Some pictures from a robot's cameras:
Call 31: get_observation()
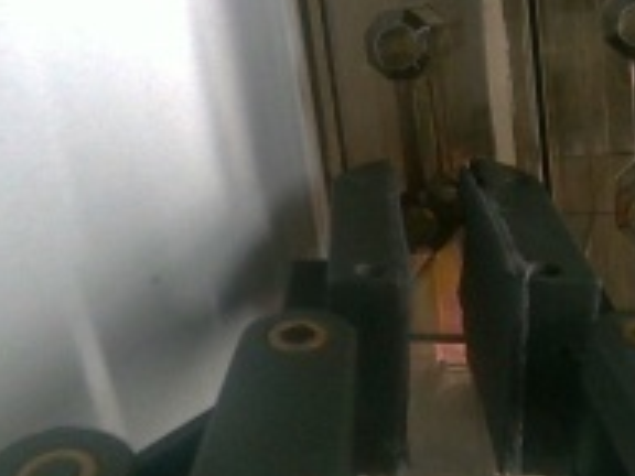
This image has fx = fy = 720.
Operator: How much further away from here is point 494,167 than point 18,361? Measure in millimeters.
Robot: 23
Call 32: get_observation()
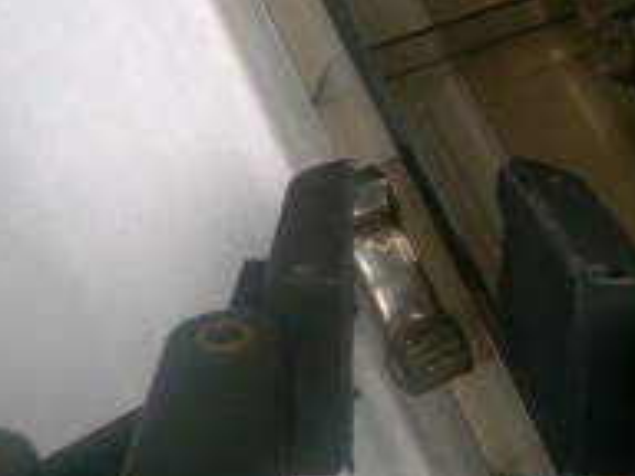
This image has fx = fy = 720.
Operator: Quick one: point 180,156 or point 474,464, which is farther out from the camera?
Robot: point 180,156
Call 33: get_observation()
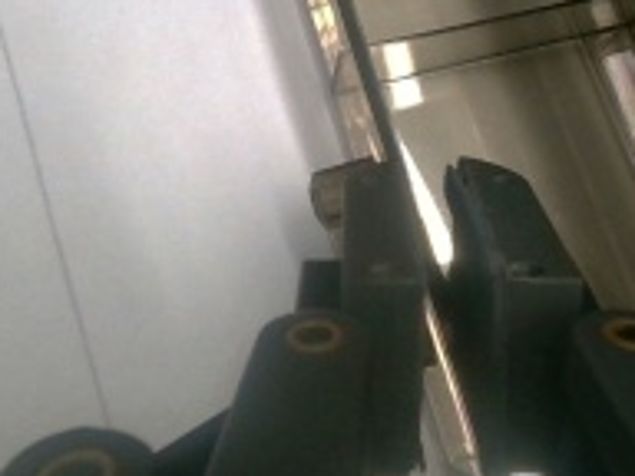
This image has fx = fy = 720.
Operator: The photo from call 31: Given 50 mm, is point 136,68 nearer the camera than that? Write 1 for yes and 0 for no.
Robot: 0
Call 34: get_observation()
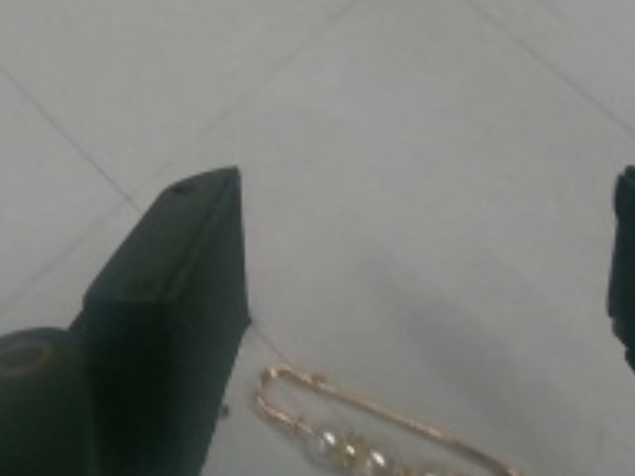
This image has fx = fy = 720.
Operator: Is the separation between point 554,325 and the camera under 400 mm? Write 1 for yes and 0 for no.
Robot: 1
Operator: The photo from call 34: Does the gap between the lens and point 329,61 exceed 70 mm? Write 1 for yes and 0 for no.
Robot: 1
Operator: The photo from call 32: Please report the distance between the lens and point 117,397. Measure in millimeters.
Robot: 118
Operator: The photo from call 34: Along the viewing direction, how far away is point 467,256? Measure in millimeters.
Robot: 158
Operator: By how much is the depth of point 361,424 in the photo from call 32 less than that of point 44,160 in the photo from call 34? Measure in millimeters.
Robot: 61
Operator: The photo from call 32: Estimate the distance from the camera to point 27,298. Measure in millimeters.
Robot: 120
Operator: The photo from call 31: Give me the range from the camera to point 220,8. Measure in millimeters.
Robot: 94
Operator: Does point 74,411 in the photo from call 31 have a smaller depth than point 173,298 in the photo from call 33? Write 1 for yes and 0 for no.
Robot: 1
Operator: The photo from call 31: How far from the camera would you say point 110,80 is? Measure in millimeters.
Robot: 77
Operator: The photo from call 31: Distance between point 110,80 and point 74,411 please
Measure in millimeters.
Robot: 34
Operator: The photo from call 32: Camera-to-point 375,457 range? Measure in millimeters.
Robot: 104
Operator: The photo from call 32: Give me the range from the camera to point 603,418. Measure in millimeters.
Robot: 70
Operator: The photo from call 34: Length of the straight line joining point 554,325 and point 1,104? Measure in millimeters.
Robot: 135
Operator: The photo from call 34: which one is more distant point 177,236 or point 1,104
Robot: point 1,104
